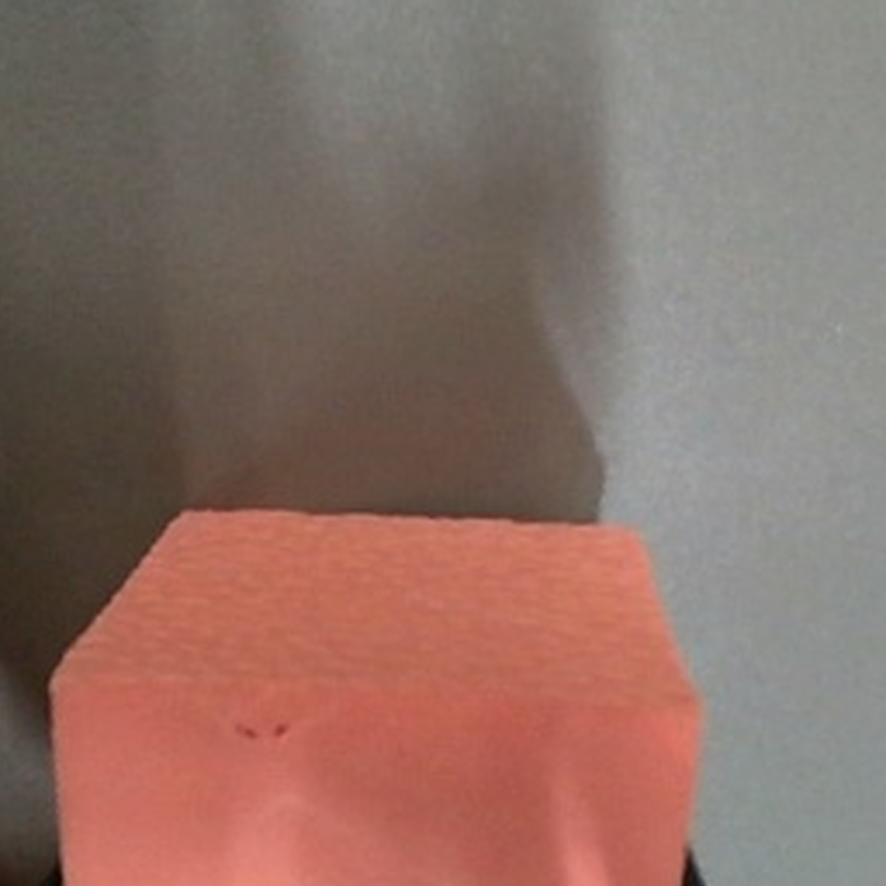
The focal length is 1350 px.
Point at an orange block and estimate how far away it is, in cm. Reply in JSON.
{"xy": [372, 783], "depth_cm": 12.1}
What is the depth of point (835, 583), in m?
0.19
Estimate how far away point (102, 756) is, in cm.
12.0
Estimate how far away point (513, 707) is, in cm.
11.9
